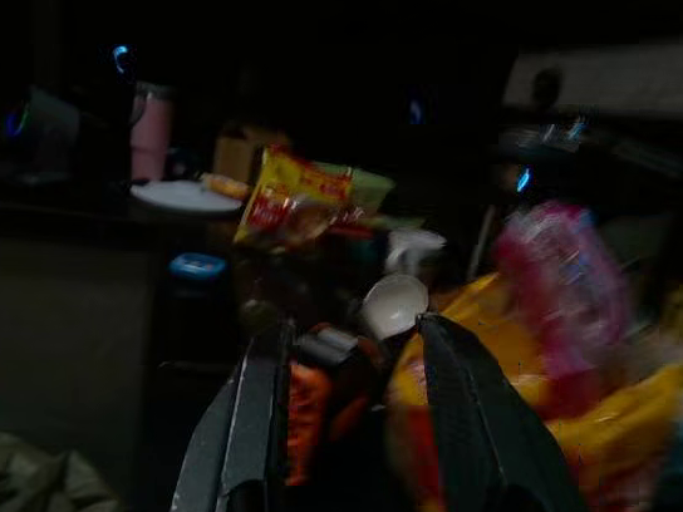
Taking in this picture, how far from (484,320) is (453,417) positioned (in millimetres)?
231

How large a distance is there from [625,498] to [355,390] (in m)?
0.159

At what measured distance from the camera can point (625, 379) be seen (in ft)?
0.888

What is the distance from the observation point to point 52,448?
0.874 meters

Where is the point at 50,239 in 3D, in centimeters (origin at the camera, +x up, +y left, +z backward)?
(2.8, 46.7, -79.5)

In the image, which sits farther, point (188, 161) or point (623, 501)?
point (188, 161)

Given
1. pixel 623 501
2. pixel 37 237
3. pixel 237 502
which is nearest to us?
pixel 237 502

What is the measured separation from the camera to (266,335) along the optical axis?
10.1 centimetres

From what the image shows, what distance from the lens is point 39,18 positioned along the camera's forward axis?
34.23 inches

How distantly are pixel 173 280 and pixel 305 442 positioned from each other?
446 mm

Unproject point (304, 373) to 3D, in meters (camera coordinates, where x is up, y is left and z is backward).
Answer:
(-0.070, 0.022, -0.303)

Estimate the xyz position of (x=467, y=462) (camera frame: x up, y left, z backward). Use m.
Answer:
(-0.032, -0.020, -0.081)

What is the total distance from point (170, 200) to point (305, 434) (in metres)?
0.675

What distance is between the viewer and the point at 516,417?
8.0 cm

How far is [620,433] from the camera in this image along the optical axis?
0.256m

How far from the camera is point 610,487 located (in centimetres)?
26.2

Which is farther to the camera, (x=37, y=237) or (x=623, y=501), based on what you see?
(x=37, y=237)

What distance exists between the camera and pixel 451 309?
32.4 cm

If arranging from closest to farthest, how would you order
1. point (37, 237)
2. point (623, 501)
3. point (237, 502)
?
point (237, 502)
point (623, 501)
point (37, 237)

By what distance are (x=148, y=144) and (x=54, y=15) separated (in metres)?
0.282

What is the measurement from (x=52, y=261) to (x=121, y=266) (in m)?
0.111

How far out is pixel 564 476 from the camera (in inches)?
2.85

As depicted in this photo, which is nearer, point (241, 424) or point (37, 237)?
point (241, 424)
